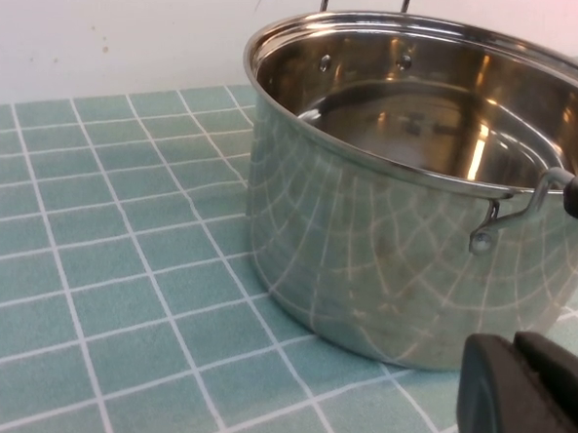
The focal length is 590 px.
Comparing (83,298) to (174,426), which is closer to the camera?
(174,426)

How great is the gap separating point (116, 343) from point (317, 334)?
0.112 metres

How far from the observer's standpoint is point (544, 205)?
10.13 inches

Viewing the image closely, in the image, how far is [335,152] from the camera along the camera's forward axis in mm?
267

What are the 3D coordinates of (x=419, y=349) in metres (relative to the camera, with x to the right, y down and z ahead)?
(0.069, 0.071, 0.314)

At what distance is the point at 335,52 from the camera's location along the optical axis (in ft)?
1.341

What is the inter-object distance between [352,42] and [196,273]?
0.192 metres

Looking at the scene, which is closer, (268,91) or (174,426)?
(174,426)

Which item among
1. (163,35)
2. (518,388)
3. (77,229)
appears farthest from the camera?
(163,35)

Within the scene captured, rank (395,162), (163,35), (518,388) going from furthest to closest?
1. (163,35)
2. (395,162)
3. (518,388)

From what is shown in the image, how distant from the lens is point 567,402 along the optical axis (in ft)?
0.286

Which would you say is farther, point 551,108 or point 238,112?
point 238,112

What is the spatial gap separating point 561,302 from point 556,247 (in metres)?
0.052

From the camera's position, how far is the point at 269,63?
1.175 feet

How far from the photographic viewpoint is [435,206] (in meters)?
0.260

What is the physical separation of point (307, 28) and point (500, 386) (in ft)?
1.105

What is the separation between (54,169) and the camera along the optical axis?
0.434 m

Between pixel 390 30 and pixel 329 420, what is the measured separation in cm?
26.9

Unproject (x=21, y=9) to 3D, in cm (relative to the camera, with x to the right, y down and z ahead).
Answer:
(-20.9, -16.2, 46.4)

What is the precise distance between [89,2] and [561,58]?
361 millimetres

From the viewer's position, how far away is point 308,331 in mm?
341

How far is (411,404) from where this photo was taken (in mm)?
310

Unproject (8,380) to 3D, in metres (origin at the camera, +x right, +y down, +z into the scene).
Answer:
(-0.137, 0.080, 0.285)
